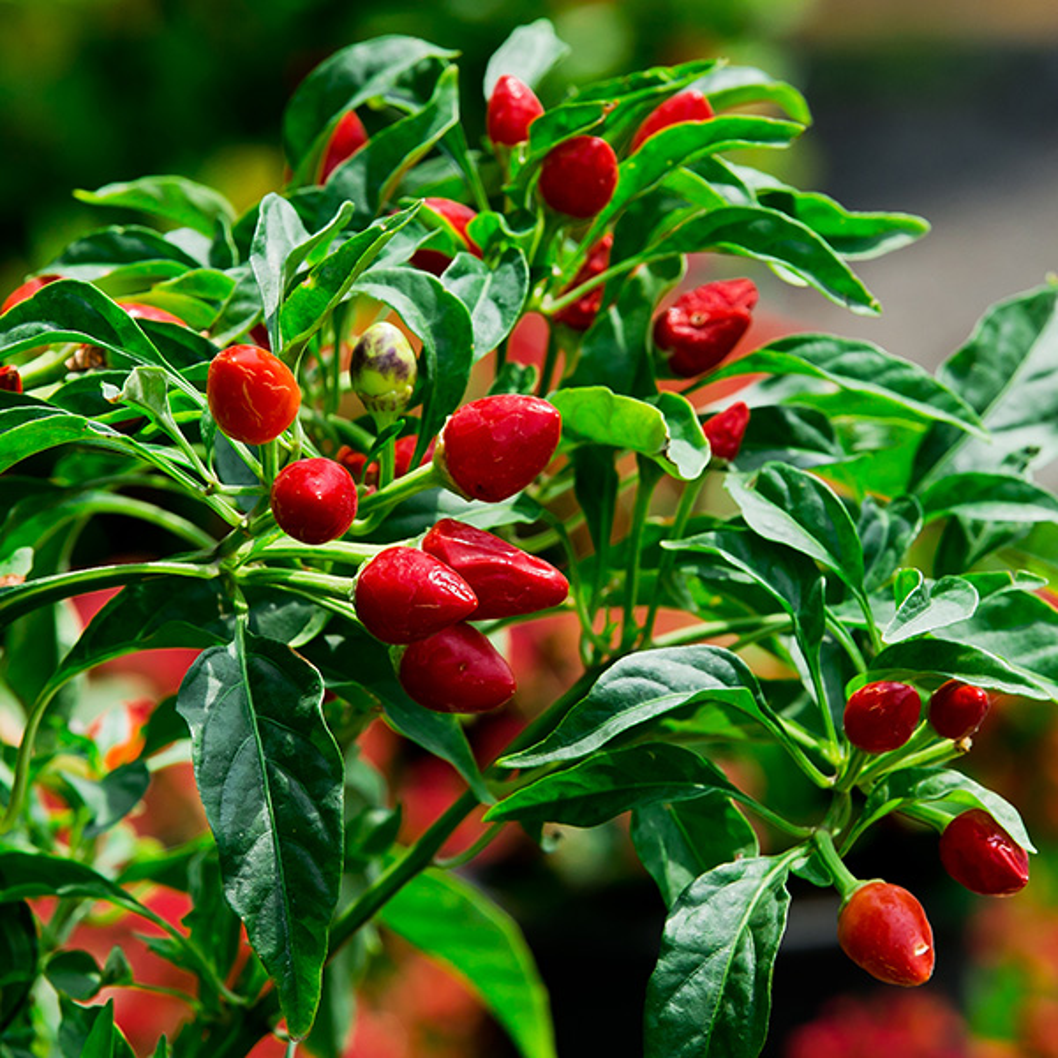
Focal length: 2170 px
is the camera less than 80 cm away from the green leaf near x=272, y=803 Yes
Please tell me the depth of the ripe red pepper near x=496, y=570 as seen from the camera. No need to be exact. 33 cm
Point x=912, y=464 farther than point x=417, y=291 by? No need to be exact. 7 cm
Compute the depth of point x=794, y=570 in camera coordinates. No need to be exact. 35 cm
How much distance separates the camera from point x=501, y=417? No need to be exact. 33 cm
